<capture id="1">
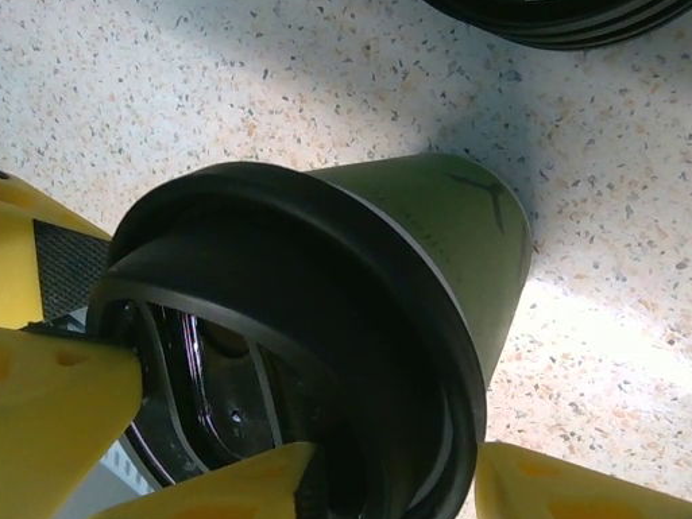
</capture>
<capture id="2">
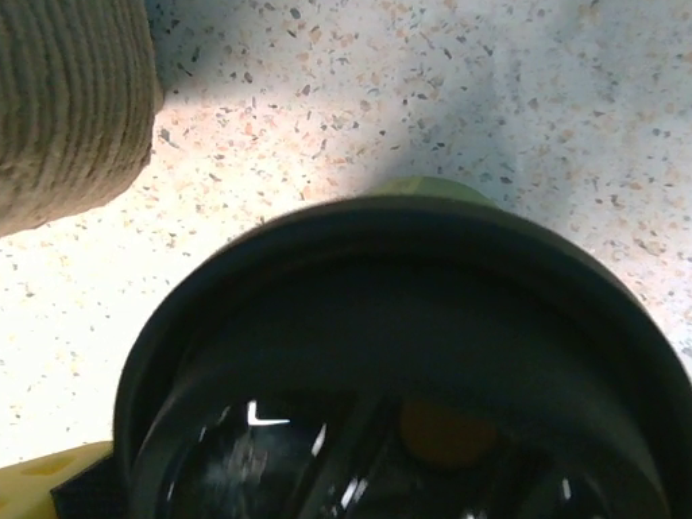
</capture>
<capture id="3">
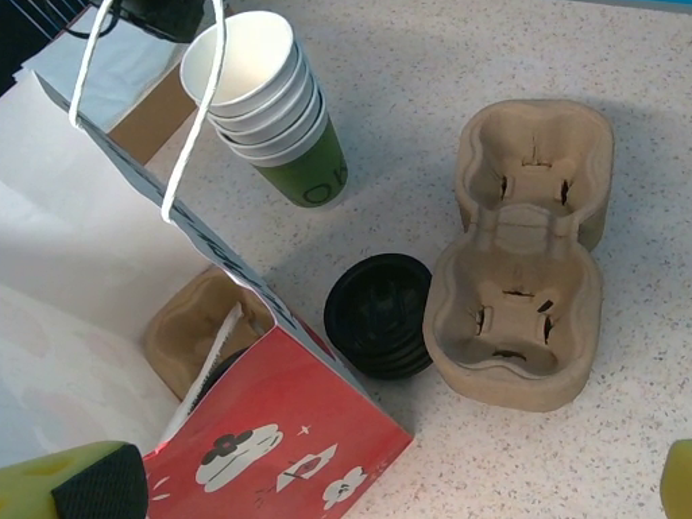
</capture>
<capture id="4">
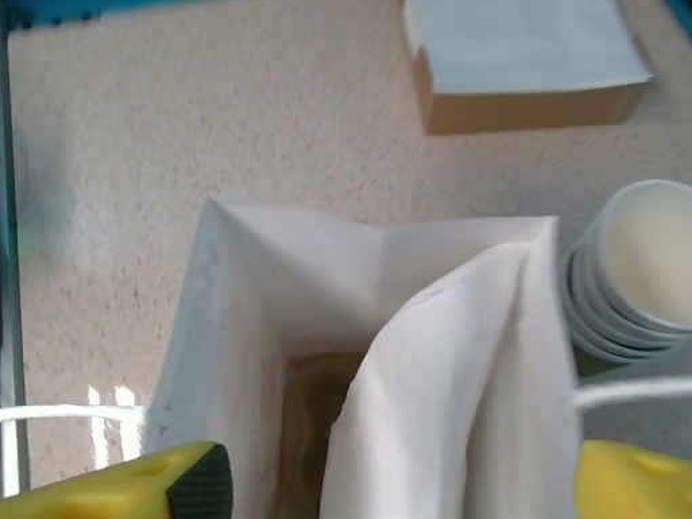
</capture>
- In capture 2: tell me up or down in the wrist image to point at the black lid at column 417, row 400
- Up.
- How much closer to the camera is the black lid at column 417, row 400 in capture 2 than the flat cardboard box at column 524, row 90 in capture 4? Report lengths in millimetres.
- 410 mm.
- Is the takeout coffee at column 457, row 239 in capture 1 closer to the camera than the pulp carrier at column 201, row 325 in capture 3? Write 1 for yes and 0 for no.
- 1
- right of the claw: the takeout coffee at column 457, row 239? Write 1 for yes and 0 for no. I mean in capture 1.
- 1
